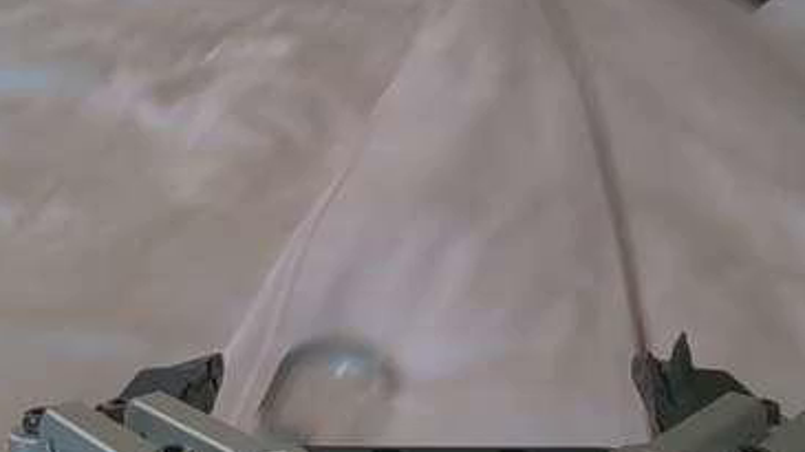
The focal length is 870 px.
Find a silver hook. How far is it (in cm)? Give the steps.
Location: (334, 367)
Endpoints: (274, 376), (387, 404)
Size in pixels = sqrt((387 - 274)^2 + (404 - 376)^2) = 116 px
Actual size ≈ 5.6 cm
Depth = focal length * actual size / size in pixels = 870 * 5.6 / 116 = 42.0 cm
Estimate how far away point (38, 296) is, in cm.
48.1
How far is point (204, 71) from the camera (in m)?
0.900
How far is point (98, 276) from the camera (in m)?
0.503
